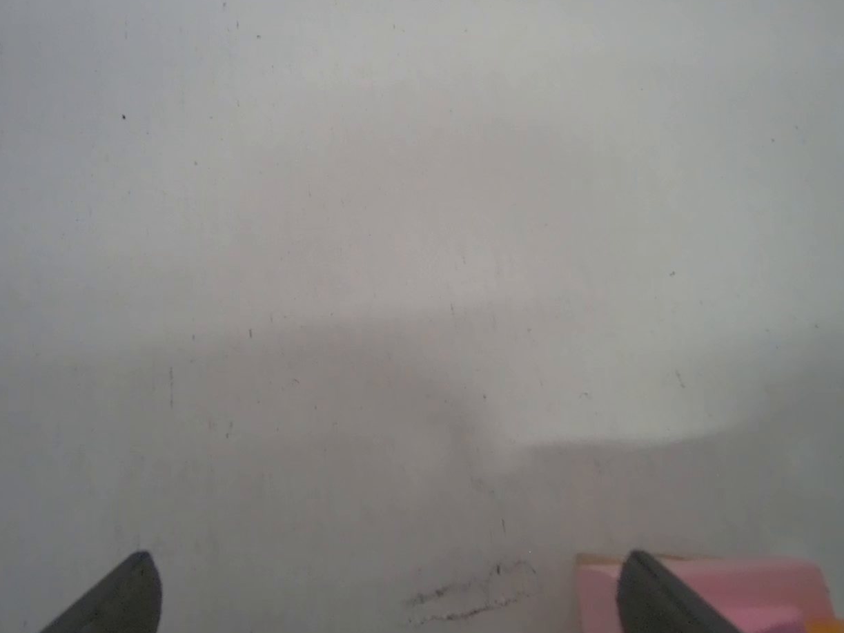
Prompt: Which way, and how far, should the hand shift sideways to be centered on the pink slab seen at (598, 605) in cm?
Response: 5.6 centimeters to the right

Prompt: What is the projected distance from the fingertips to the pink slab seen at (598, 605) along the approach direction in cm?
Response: 1.2 centimeters

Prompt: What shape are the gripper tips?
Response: They are rounded at the ends.

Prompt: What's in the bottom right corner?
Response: It's a flat pink object with bits of purple and orange, partly hidden by a dark gripper finger, but I can't tell exactly what it is.

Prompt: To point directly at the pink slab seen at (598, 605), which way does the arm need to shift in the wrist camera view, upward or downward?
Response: down

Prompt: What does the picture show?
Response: A scuffed, pale grey surface with shadows across it, dark gripper tips at the bottom edge, and part of a pink object in the lower right corner.

